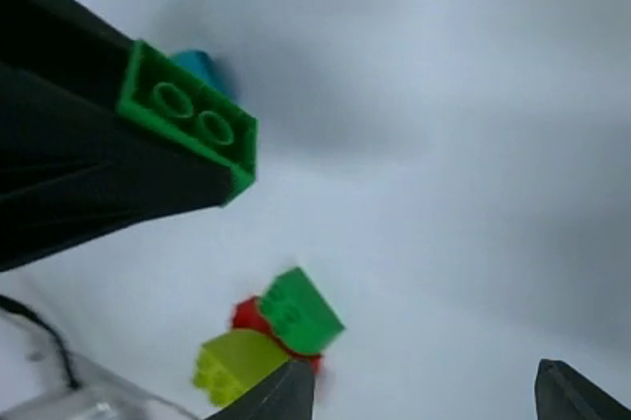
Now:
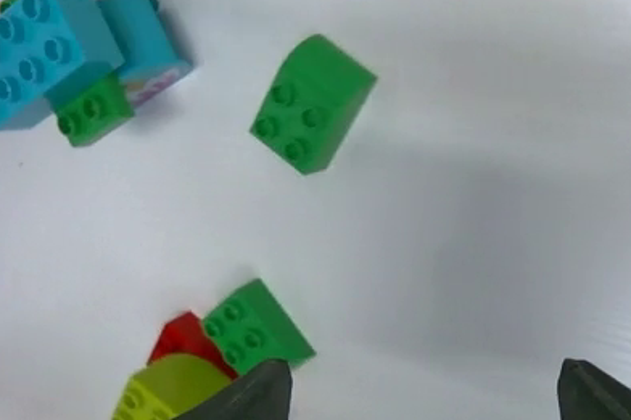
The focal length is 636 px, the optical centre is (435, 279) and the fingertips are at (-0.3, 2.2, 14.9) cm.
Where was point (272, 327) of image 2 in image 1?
[306, 307]
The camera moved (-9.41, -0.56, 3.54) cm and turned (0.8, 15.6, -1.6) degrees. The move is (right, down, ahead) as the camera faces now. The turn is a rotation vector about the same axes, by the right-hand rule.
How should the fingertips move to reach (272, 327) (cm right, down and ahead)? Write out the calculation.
Match in image 1: (306, 307)
Lens distortion: small
With the camera's turn undone = (306, 307) rotated by (-0.8, -15.6, 1.6) degrees = (109, 313)
Parallax in x = 109 - 272 = -163 px
Pixels from centre = 109 - 435 = -326 px
Depth = (focal length * move right - pixels from centre * move ahead) / parallax = (636 * (-9.41) - (-326) * 3.54) / (-163) = (-5984.76 - (-1154.04)) / (-163) = -4830.72 / (-163) = 29.6 cm
Right of the camera = (x - centre x) * depth / focal length = (272 - 435) * 29.6 / 636 = -7.6 cm
Down from the camera = (y - centre y) * depth / focal length = (327 - 279) * 29.6 / 636 = 2.2 cm
Offset = (right, down, depth) - fingertips = (-7.6, 2.2, 29.6) - (-0.3, 2.2, 14.9) = (-7.3, 0.0, 14.7) cm
Between the fingers? no
